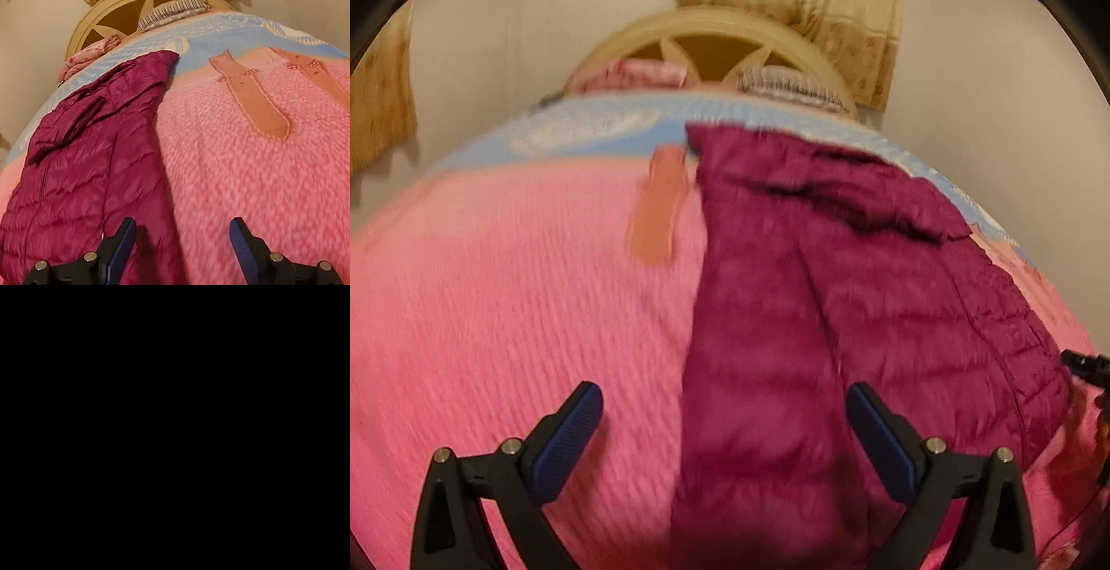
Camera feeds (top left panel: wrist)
Measured from the camera, the folded floral blanket at (89, 53) is 1217 mm away.
As for the surface at (117, 27) and the bedspread at (298, 191), the farther away is the surface at (117, 27).
Between the surface at (157, 86) and the surface at (264, 274), the lens is nearest to the surface at (264, 274).
From where the picture was taken, the surface at (48, 171) is about 243 mm away.
Seen from the camera, of the surface at (199, 27) and the surface at (255, 84) the further one is the surface at (199, 27).
